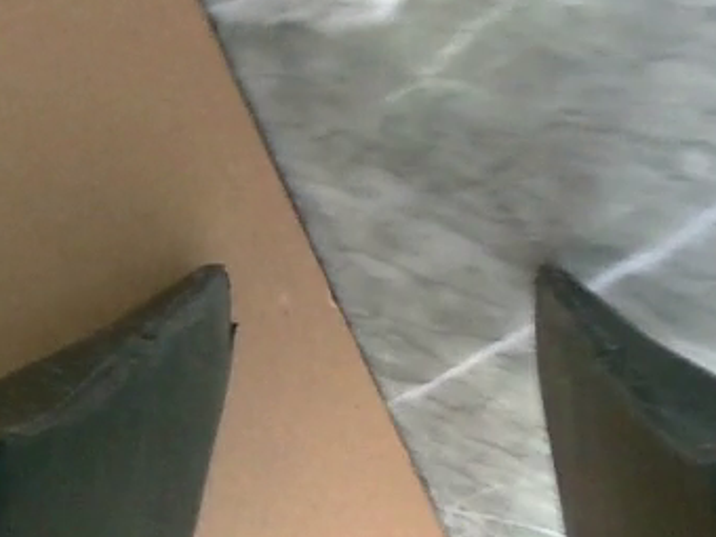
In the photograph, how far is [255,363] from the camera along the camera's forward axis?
167 millimetres

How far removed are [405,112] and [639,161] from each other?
0.131 ft

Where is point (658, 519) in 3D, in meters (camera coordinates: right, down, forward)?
(0.027, 0.023, 0.076)

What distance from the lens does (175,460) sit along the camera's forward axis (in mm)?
119

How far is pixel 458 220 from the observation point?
0.492ft

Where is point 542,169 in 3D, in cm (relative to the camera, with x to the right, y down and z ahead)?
(3.0, -1.6, 13.1)

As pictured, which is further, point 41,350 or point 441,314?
point 441,314

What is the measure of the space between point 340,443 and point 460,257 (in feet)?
0.200

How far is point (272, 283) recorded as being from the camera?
0.170m

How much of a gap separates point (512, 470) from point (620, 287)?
0.074 m

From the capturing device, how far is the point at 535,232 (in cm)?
14.2

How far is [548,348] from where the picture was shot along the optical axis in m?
0.136

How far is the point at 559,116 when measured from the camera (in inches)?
4.83

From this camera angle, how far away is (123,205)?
13.6cm

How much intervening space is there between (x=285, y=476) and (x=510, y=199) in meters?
0.079

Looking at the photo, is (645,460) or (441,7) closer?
(645,460)

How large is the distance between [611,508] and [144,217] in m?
0.086

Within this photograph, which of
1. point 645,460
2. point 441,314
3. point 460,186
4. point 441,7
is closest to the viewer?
point 645,460

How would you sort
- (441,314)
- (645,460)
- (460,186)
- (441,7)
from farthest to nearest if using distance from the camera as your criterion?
(441,314) > (460,186) > (441,7) > (645,460)

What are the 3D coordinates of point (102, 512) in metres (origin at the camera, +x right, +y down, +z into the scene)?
(-0.027, 0.026, 0.093)

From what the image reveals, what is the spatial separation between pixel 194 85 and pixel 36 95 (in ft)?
0.104

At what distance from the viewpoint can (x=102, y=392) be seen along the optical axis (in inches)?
3.68

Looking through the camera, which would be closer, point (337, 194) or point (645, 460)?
point (645, 460)
